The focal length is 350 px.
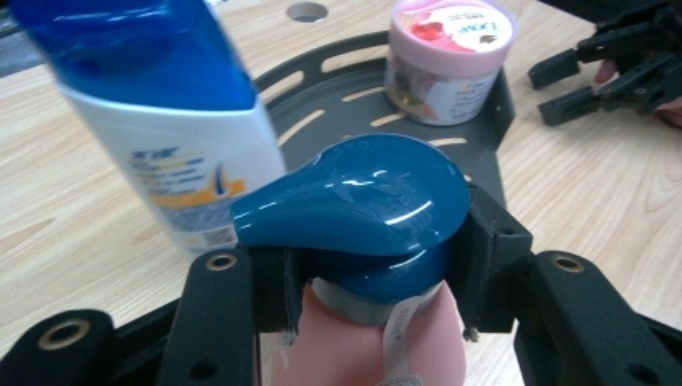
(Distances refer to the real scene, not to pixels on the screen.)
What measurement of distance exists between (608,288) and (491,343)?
0.512 ft

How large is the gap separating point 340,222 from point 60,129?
323 mm

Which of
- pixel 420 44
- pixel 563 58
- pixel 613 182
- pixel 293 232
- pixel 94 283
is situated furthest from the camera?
pixel 563 58

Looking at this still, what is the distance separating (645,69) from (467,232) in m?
0.274

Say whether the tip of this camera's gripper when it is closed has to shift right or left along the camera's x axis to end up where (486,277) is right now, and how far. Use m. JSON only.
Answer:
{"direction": "right", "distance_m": 0.022}

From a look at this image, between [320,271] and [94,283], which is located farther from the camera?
[94,283]

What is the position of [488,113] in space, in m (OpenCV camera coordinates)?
(0.129, -0.070, 0.306)

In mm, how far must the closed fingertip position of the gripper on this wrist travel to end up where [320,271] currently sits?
33

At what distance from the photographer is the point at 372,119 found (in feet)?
1.000

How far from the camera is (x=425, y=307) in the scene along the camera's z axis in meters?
0.090

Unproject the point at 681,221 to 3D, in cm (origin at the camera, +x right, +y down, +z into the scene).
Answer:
(24.7, 2.0, 25.2)

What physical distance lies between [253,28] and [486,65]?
26.3 cm

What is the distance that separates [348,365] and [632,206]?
279 mm

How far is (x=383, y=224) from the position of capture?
7.4 cm

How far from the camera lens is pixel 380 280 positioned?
0.080 m

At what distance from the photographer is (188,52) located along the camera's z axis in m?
0.096

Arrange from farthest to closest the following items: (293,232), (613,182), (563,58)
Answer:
(563,58) > (613,182) > (293,232)

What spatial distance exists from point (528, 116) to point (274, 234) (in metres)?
0.313

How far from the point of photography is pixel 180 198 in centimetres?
13.1

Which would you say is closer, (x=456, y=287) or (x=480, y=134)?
(x=456, y=287)

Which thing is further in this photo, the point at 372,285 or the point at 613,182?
the point at 613,182

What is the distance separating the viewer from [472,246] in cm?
8.1

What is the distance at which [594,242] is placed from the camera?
0.240 meters

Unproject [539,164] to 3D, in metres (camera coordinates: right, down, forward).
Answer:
(0.161, -0.023, 0.281)

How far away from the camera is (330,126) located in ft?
0.979

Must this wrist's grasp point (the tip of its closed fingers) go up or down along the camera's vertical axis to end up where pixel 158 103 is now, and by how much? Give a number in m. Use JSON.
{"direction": "up", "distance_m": 0.033}

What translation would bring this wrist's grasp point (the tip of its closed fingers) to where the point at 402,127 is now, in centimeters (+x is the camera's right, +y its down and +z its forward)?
(4.3, -6.4, 18.6)
